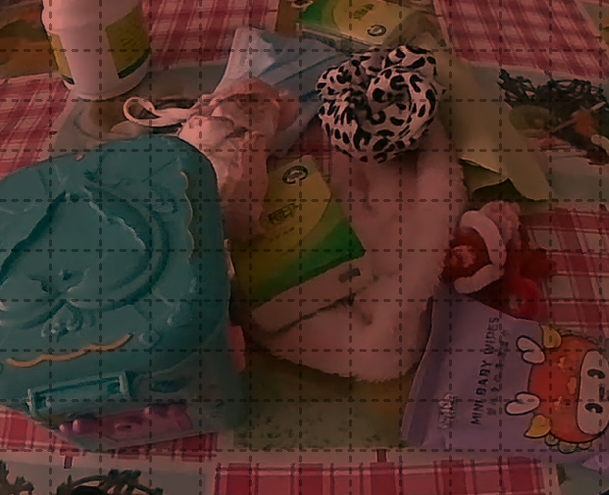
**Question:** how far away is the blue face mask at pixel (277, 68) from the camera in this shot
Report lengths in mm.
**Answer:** 287 mm

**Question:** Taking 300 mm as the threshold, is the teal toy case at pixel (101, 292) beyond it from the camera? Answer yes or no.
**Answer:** No

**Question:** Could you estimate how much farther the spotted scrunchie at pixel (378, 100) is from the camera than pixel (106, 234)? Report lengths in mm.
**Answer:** 74 mm

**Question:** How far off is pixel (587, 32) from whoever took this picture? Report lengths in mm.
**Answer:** 362 mm

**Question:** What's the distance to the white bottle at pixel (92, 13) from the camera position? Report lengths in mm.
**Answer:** 266 mm

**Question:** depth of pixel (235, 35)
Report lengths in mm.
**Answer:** 311 mm

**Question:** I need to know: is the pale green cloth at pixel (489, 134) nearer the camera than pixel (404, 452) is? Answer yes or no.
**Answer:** No

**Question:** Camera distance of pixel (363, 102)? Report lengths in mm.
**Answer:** 215 mm

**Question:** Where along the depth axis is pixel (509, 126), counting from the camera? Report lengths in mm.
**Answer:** 246 mm

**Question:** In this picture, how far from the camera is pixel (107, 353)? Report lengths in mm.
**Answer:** 123 mm

